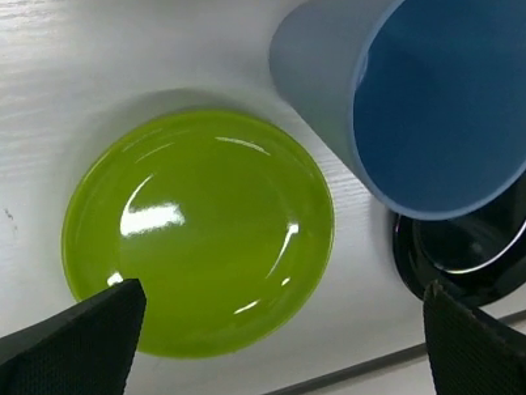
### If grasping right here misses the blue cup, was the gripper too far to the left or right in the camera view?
left

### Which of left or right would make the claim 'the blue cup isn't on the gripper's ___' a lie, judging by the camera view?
right

